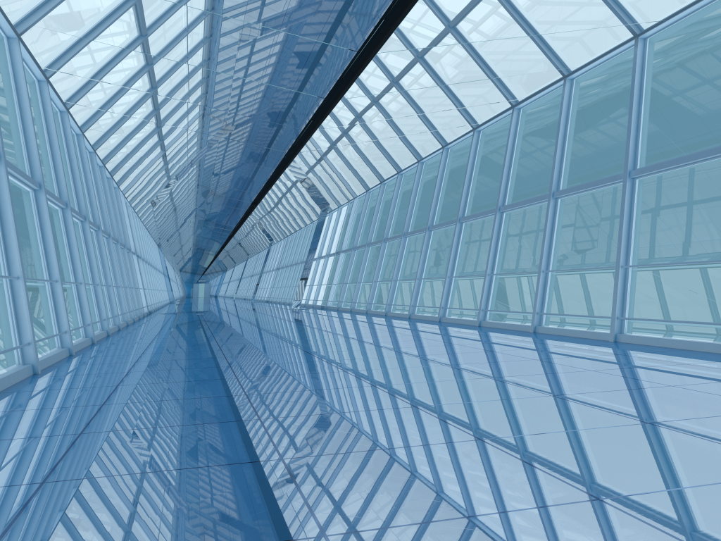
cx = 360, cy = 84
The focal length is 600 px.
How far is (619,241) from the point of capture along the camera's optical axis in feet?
27.3

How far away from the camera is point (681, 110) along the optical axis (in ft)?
161

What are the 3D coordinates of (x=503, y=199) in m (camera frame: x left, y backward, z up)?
(-2.99, -12.45, -2.39)

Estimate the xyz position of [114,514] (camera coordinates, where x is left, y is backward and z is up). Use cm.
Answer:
(88, -213, -153)

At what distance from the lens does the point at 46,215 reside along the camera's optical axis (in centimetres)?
833

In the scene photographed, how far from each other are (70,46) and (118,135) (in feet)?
17.9

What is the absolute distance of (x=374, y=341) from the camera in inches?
346

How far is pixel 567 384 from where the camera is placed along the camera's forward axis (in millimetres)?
4618

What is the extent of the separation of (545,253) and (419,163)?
8.62 meters

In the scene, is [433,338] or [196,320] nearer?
[433,338]

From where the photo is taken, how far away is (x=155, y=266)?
2351 cm

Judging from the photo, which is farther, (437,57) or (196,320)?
(196,320)

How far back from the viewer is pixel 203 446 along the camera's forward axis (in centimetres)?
302

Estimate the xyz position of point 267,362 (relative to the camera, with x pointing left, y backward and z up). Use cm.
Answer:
(101, -653, -304)

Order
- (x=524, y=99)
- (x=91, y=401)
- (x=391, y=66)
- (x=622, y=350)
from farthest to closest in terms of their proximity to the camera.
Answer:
1. (x=524, y=99)
2. (x=391, y=66)
3. (x=622, y=350)
4. (x=91, y=401)

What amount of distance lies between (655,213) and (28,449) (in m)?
48.4

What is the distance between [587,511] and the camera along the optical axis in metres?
2.04

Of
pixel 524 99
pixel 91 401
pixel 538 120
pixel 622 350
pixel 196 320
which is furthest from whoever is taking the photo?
pixel 538 120

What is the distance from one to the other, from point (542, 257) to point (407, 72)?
13.6 ft

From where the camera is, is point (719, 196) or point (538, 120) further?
point (719, 196)

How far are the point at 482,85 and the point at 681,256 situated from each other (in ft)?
137

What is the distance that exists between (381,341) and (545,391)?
184 inches

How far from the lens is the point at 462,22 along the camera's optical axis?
7.14 metres
